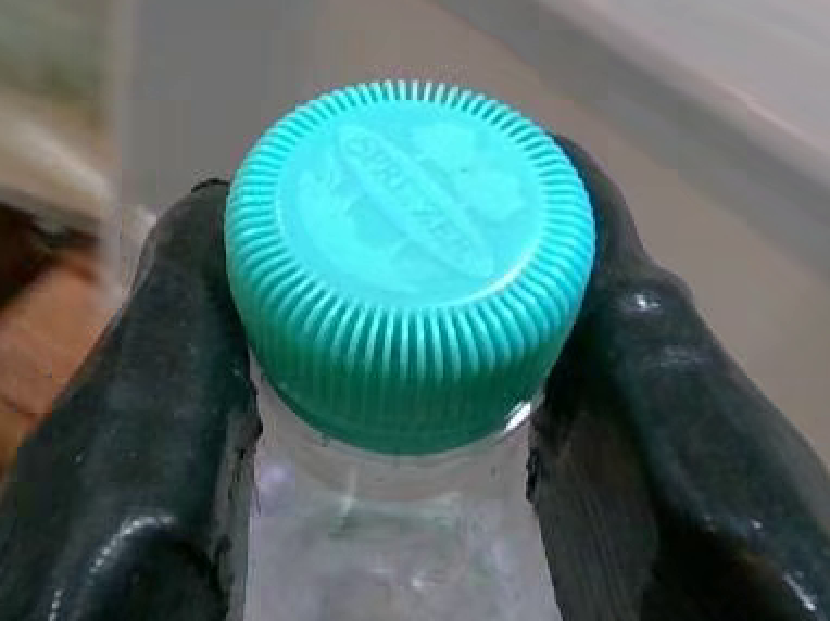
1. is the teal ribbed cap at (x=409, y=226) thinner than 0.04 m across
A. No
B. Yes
B
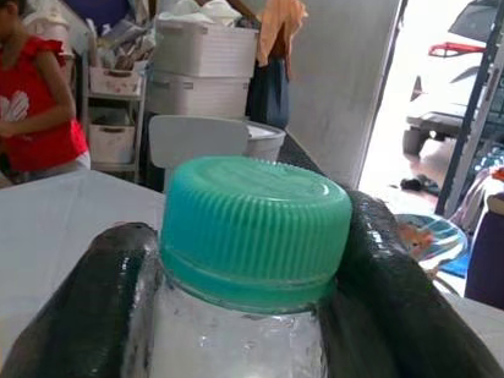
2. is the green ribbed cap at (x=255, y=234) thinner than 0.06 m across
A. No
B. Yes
B
